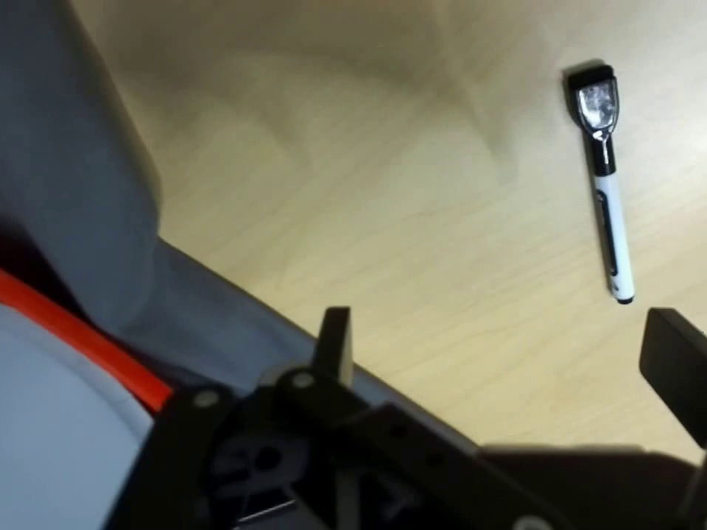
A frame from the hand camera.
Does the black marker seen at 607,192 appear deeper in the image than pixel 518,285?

No.

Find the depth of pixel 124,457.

0.314 m.

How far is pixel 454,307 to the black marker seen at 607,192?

0.100 m.

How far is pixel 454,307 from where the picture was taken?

0.296 m.

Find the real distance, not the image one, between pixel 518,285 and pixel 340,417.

0.207 m.

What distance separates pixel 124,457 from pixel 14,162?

0.169 m.

